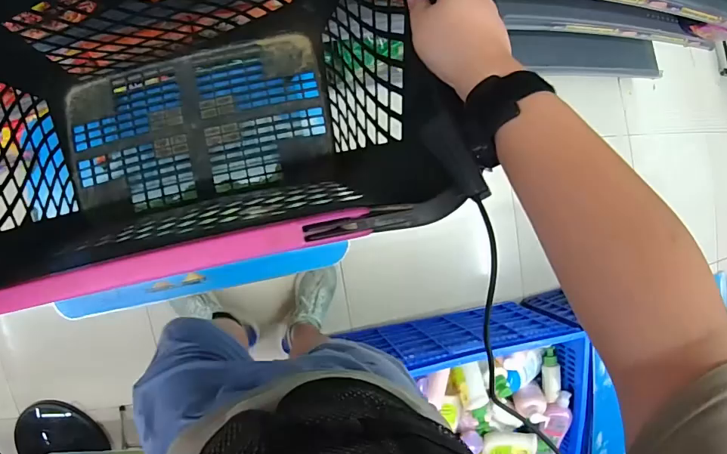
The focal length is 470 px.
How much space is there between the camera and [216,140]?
74.7cm

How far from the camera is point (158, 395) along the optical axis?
0.59 m

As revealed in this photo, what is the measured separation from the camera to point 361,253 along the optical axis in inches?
54.14

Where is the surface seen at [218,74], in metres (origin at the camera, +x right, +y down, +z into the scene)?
(-0.242, -0.269, 0.744)

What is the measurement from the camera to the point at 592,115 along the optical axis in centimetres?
174.4

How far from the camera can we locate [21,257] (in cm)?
46.8

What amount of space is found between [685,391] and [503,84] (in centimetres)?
22.0

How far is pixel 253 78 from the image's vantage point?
0.76 m

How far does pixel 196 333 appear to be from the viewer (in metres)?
0.67

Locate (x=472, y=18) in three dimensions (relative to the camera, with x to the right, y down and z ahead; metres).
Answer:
(0.085, -0.157, 0.318)

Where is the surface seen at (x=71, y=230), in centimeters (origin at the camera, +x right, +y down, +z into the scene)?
(-44.1, -0.4, 60.7)

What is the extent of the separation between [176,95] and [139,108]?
0.233 ft

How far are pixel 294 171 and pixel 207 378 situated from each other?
1.203 ft

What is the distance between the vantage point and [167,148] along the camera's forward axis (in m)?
0.73

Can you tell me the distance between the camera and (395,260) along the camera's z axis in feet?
4.66
